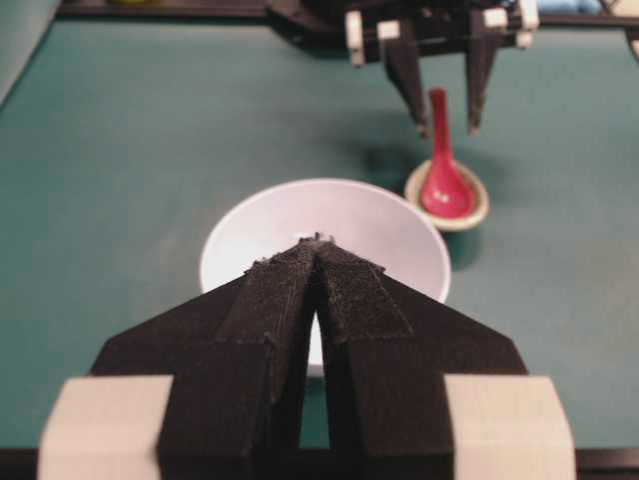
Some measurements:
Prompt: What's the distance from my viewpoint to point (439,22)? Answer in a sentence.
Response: The picture puts point (439,22) at a depth of 440 millimetres.

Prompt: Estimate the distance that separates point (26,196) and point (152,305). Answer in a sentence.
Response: Between point (26,196) and point (152,305), the distance is 158 millimetres.

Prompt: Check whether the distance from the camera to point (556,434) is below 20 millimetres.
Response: no

